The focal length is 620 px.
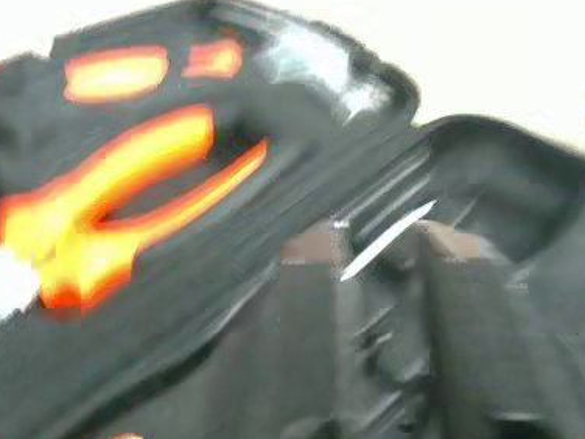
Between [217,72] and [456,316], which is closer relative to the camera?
[456,316]

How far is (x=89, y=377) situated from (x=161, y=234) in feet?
0.175

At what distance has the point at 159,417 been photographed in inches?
6.53

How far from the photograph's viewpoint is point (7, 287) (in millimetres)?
192

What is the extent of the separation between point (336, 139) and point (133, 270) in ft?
0.312

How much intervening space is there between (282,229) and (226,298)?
3.3 cm

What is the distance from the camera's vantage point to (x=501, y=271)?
0.248 ft

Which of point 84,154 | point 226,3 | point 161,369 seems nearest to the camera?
point 161,369

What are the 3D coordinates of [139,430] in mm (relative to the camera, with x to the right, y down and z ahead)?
(-40, 55, 163)

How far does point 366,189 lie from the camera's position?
0.737ft

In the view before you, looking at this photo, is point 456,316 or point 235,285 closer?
point 456,316

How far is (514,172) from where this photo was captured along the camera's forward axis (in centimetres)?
24.4

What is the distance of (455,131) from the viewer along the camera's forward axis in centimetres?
25.1

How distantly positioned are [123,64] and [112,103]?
27 millimetres

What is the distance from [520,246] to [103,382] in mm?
148

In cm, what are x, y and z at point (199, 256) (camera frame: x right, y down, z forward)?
(-2.9, 1.2, 19.7)

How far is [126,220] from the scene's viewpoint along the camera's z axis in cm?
21.6

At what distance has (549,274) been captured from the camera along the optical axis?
204 mm

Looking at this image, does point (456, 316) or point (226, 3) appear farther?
point (226, 3)

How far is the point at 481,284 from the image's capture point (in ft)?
0.240

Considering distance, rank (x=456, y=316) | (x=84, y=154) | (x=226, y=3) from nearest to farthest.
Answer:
(x=456, y=316)
(x=84, y=154)
(x=226, y=3)

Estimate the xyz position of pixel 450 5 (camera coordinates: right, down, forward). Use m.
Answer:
(0.100, -0.136, 0.382)

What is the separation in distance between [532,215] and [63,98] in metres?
0.191
